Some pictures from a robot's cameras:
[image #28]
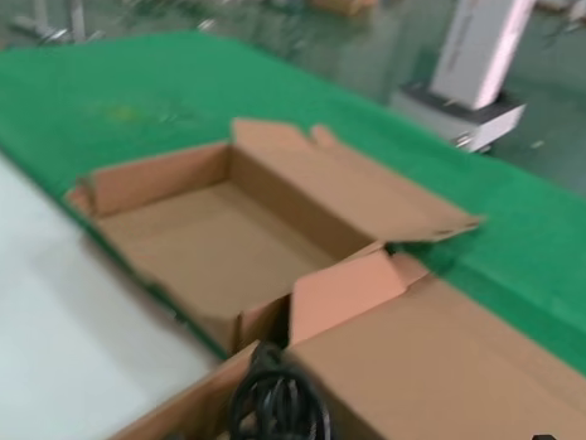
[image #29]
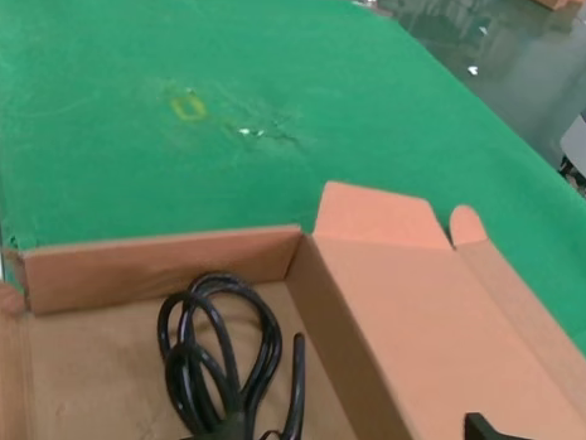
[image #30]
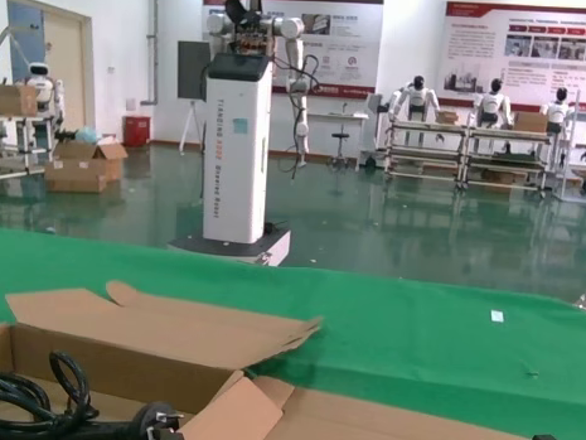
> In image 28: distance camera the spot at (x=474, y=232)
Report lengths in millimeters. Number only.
616
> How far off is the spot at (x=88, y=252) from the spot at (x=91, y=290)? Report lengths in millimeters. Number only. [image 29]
33
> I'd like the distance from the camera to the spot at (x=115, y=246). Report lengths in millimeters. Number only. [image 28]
442
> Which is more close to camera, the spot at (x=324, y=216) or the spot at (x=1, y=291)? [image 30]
spot at (x=1, y=291)
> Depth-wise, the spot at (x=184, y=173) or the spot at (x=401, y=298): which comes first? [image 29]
spot at (x=401, y=298)
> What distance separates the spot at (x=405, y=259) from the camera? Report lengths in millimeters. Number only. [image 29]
400
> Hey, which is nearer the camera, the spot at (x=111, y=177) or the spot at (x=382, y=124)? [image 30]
spot at (x=111, y=177)
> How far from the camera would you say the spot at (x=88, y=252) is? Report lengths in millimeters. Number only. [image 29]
290
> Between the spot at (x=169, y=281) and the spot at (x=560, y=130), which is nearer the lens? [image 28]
spot at (x=169, y=281)
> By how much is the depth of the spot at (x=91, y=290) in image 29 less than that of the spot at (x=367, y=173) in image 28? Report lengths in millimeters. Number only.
402
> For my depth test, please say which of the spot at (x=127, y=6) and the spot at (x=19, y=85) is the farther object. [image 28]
spot at (x=127, y=6)
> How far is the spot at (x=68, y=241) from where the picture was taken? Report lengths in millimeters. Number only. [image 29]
361
